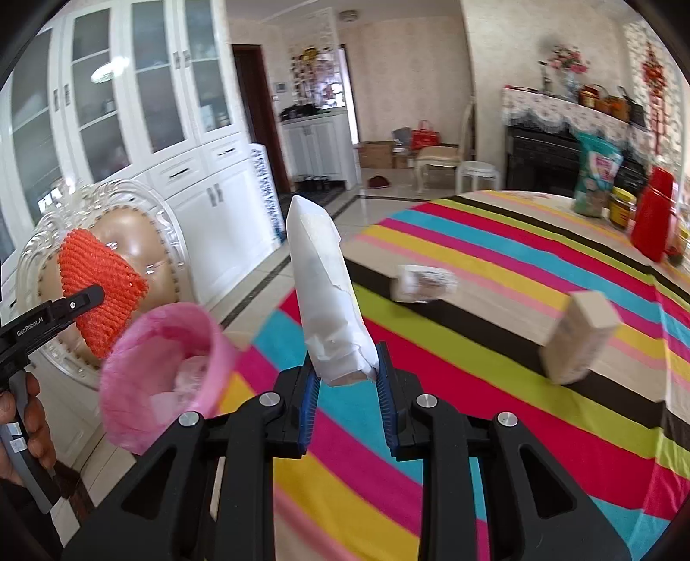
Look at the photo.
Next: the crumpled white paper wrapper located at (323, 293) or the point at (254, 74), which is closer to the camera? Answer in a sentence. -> Of the crumpled white paper wrapper located at (323, 293) and the point at (254, 74), the camera is closer to the crumpled white paper wrapper located at (323, 293).
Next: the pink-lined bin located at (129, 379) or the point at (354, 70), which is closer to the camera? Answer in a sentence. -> Of the pink-lined bin located at (129, 379) and the point at (354, 70), the camera is closer to the pink-lined bin located at (129, 379).
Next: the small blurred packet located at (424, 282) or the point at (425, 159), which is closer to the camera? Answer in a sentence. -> Of the small blurred packet located at (424, 282) and the point at (425, 159), the camera is closer to the small blurred packet located at (424, 282).
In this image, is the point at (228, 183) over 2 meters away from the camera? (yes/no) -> No
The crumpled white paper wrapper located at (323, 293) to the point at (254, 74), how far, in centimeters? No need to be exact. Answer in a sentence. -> distance from the crumpled white paper wrapper located at (323, 293) to the point at (254, 74) is roughly 353 centimeters
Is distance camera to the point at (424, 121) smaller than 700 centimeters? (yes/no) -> Yes
